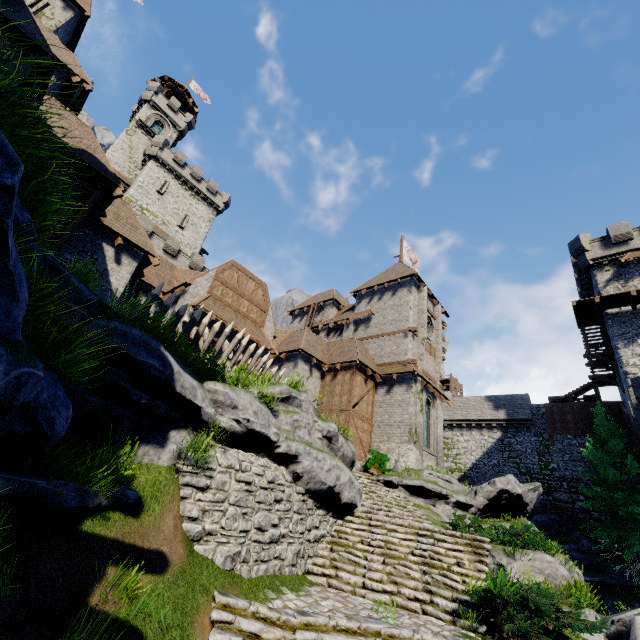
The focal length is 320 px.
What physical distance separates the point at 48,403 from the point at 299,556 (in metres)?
8.68

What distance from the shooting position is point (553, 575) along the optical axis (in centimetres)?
988

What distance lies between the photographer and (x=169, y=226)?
39.5 m

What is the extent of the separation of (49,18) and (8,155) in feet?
99.1

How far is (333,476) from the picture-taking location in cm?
1086

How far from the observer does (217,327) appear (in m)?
11.8

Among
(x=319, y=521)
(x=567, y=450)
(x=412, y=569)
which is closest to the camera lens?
(x=412, y=569)

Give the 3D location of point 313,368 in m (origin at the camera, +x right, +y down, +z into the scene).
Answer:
(-0.50, 3.72, 24.53)

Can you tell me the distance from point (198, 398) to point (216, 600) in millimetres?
3844

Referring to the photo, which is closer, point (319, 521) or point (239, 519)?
point (239, 519)

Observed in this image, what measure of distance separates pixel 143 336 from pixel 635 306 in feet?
107

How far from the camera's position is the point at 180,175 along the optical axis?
41781 mm

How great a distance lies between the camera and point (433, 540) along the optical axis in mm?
10859

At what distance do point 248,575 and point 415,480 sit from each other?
1395cm

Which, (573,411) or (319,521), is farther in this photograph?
(573,411)

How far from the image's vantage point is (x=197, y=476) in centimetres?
734

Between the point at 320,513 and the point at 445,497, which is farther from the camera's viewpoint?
the point at 445,497

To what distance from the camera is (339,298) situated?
35.3 metres

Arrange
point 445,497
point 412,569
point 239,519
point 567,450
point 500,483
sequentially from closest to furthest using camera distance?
point 239,519
point 412,569
point 445,497
point 500,483
point 567,450

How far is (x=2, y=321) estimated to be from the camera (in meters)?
2.88

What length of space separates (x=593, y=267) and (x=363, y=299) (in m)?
19.9

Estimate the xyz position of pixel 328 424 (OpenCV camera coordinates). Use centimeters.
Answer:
(33, 404, 1236)

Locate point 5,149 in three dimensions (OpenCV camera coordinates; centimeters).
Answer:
(-202, -109, 205)
